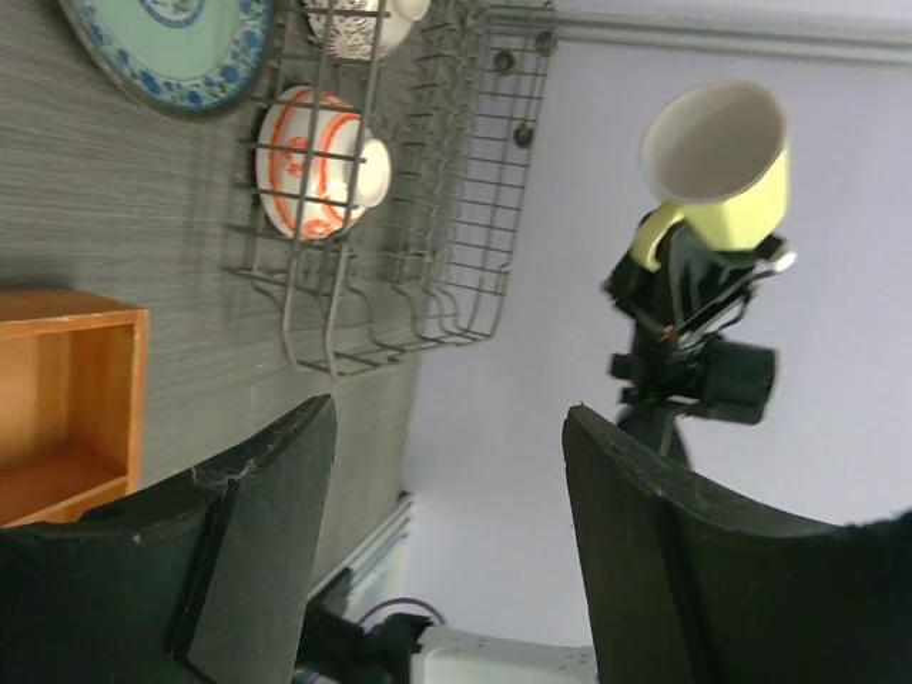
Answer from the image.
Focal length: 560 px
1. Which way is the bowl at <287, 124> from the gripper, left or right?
I'd say left.
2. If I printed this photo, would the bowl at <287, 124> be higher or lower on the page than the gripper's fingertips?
The bowl at <287, 124> is higher in the photo.
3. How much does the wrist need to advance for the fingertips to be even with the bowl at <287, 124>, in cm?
About 27.2 centimetres.
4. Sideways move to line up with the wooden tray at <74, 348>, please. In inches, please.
7.7 inches left or so.
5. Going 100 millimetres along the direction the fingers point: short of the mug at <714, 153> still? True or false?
true
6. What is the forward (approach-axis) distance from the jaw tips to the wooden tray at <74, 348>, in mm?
Looks like 97 millimetres.
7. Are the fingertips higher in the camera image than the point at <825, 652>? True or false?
True.
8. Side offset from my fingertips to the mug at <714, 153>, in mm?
160 millimetres right, more or less.
